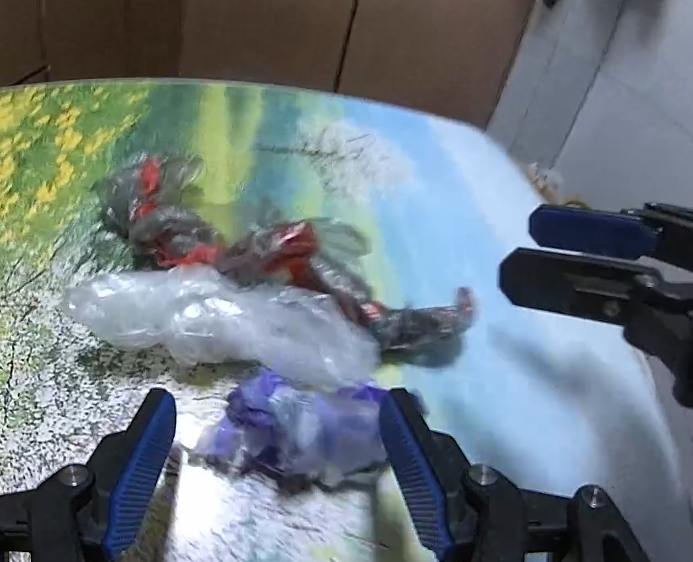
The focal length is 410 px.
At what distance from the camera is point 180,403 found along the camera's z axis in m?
0.14

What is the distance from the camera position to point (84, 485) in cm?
6.1

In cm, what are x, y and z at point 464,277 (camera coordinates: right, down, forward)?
(7.0, -0.2, 23.2)

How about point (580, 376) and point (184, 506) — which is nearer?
point (184, 506)

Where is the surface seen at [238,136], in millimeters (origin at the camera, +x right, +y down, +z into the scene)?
(-77, -107, 278)

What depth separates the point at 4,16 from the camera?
0.908 ft

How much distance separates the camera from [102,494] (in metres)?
0.06

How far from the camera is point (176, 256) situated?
0.16m

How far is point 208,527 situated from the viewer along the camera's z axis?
4.26 inches

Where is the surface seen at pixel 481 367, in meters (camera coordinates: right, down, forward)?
(0.067, 0.041, 0.188)

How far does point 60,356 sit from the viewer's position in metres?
0.13

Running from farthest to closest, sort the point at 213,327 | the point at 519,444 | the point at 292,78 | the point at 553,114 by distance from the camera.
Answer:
1. the point at 292,78
2. the point at 553,114
3. the point at 519,444
4. the point at 213,327

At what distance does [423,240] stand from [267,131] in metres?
0.15

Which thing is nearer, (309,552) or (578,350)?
(309,552)

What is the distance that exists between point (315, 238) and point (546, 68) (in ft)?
3.14

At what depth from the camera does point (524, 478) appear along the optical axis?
0.498 ft

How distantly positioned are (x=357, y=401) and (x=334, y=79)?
1063 mm

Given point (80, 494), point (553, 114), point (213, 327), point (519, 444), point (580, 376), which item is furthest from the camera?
point (553, 114)

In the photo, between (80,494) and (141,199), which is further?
(141,199)

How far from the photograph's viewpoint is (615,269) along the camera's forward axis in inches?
3.87

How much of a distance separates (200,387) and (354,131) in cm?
25.8

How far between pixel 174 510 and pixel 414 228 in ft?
0.67

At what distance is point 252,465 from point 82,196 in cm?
17.8
